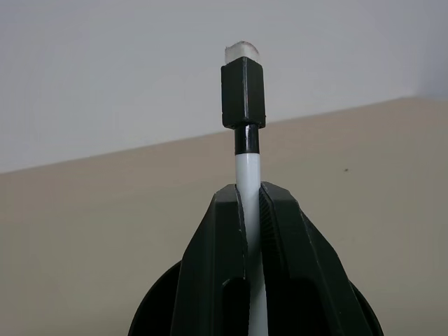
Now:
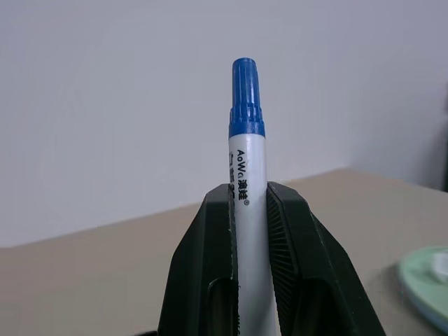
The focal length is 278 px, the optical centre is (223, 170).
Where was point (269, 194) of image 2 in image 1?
on the gripper
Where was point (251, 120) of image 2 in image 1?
moved
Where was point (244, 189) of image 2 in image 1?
moved
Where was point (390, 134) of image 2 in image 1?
out of view
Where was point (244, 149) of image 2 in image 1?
moved
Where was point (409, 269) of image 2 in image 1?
out of view
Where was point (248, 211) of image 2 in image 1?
moved
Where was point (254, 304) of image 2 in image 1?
moved
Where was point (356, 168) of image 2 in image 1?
[423, 98]
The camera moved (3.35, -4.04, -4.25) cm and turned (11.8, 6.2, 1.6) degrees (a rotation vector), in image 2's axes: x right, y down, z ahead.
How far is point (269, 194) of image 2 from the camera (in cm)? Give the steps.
Same point in image 1: it moves with the camera, so can't triangulate
Depth by eye: about 9.0 cm
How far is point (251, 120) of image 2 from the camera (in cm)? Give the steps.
Same point in image 1: it moved, so can't triangulate
Depth by eye: about 9.9 cm
